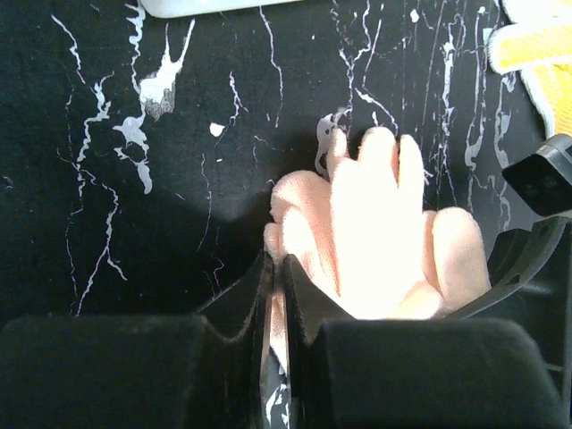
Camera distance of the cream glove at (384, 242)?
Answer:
17.7 cm
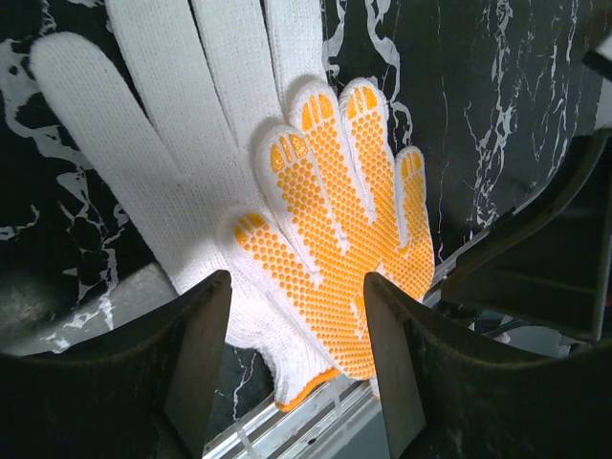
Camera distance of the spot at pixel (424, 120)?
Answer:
25.1 cm
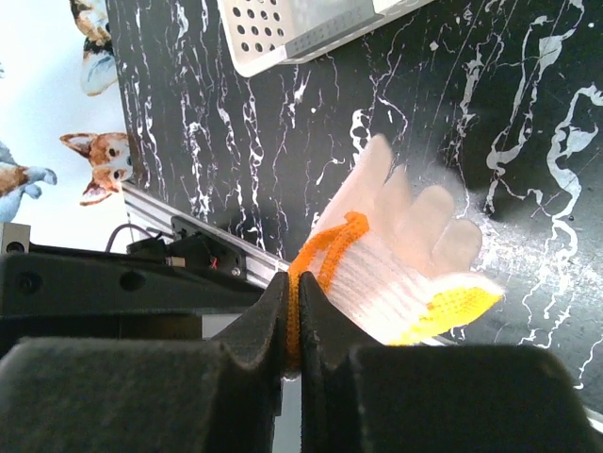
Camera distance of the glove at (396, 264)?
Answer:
16.4 cm
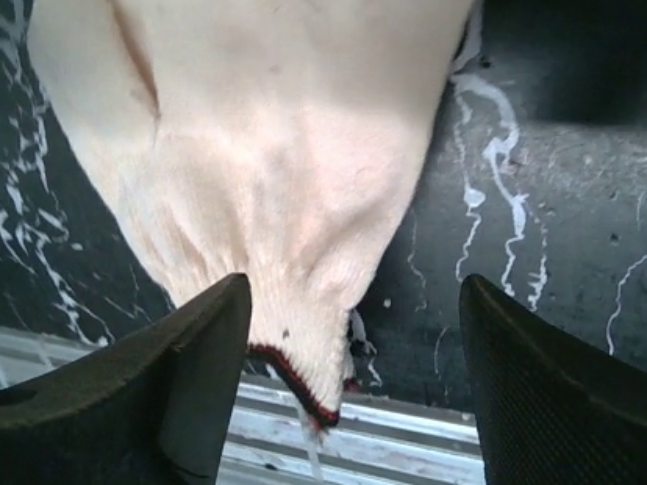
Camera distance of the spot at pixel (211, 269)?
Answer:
23.0 cm
